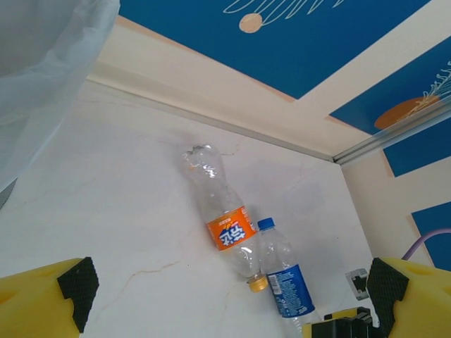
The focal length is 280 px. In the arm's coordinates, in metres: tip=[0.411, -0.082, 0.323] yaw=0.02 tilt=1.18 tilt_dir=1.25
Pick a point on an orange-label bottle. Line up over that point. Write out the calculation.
Orange-label bottle: pixel (229, 229)
Going straight down, the gripper lands at: (53, 332)
Error right in the image ≈ 0.191 m
Error up in the image ≈ 0.144 m
Image right, in the arm's axes = (cos(yaw), sin(yaw)) = (cos(0.02), sin(0.02)) = (1.000, 0.020)
Image up, in the arm's axes = (-sin(yaw), cos(yaw)) = (-0.020, 1.000)
Move = error right · image right + error up · image up = 0.191 · (1.000, 0.020) + 0.144 · (-0.020, 1.000) = (0.188, 0.148) m
Target = tip + move = (0.411, -0.082) + (0.188, 0.148) = (0.599, 0.066) m
Distance to move = √(0.188² + 0.148²) = 0.239 m
Lined up before moving (within 0.02 m)? 0.239 ≥ 0.02, so no
